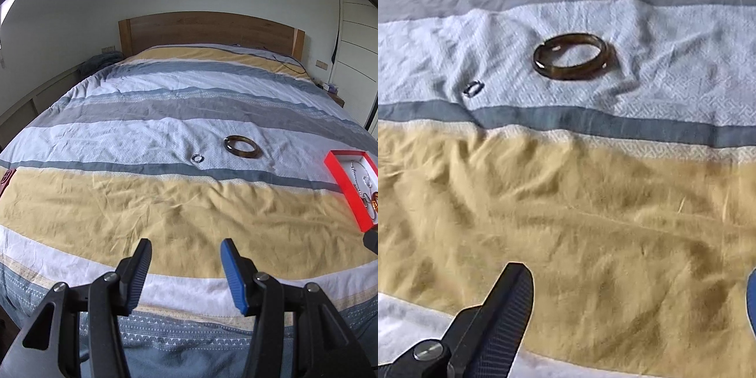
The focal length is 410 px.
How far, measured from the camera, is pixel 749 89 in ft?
1.00

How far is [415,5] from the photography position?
0.59 m

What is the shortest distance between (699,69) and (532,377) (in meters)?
0.28

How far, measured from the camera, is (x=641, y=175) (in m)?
0.28

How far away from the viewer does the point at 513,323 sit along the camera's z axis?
0.10 meters

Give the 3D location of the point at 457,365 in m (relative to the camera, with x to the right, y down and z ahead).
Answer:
(-0.024, 0.036, 0.076)

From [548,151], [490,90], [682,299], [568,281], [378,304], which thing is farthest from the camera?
[490,90]

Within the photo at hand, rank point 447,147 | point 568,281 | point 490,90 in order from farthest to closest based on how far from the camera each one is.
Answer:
point 490,90 → point 447,147 → point 568,281

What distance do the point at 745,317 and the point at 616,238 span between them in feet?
0.31

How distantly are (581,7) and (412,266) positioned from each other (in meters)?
0.33

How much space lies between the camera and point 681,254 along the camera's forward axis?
23.9cm

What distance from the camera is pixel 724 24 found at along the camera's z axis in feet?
1.20

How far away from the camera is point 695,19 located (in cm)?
38.0

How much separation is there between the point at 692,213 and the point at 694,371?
10.5 centimetres

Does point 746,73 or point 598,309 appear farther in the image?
point 746,73

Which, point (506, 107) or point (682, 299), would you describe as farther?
point (506, 107)

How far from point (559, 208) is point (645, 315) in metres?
0.09

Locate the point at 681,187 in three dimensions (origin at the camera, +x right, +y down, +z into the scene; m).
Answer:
(0.078, 0.000, 0.272)

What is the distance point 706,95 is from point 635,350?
0.21 metres

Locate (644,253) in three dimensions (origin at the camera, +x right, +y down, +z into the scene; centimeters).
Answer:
(4.7, 4.0, 24.5)

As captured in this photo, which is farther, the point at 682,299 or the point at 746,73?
the point at 746,73

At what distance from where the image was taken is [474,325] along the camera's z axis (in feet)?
0.29

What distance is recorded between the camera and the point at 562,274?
0.818 ft
